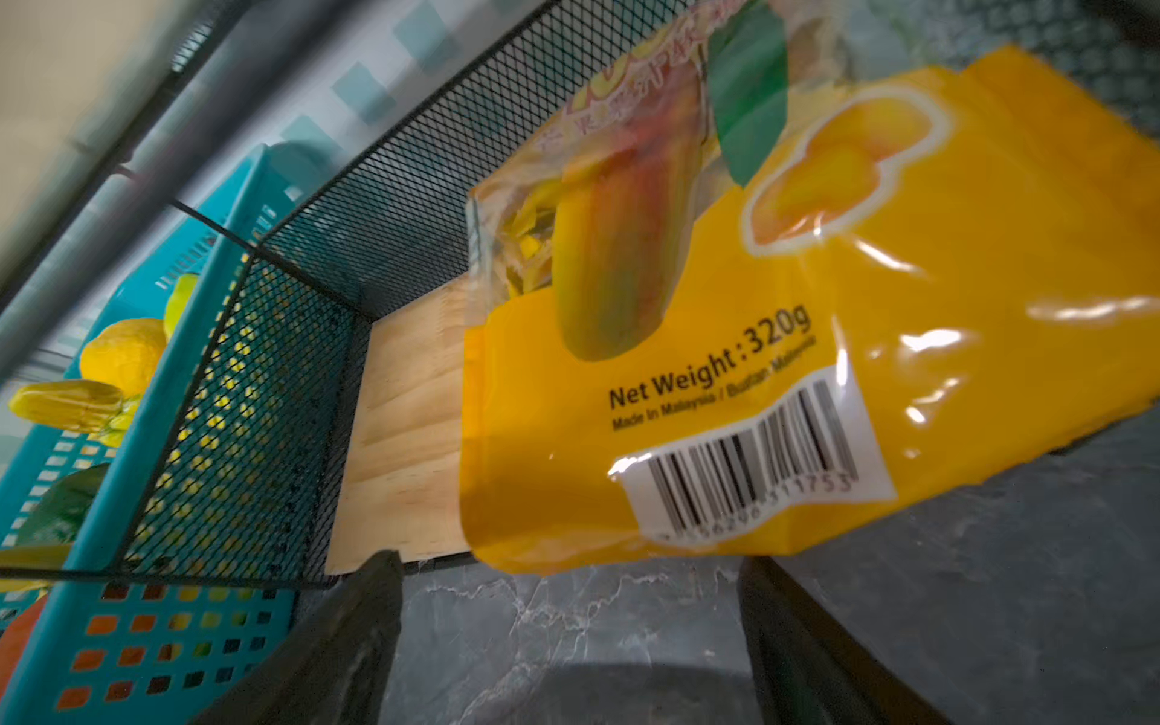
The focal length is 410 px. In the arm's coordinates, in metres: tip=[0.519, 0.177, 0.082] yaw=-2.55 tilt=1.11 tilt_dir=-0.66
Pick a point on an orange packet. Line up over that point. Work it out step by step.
Orange packet: pixel (783, 376)
Spot straight below the gripper: (565, 578)
Offset right in the image ≈ 0.055 m
Offset up in the image ≈ 0.027 m
Image right, in the arm's axes = (cos(yaw), sin(yaw)) = (cos(-2.55), sin(-2.55)) = (-0.830, -0.558)
Image up, in the arm's axes = (-sin(yaw), cos(yaw)) = (0.558, -0.830)
Move = offset right × image right + offset up × image up = 0.055 × (-0.830, -0.558) + 0.027 × (0.558, -0.830) = (-0.031, -0.053) m
Goal = tip + move = (0.519, 0.177) + (-0.031, -0.053) = (0.488, 0.124) m
Length of the move = √((-0.031)² + (-0.053)²) = 0.061 m
Lined up before the move (within 0.02 m)? 0.061 ≥ 0.02, so no
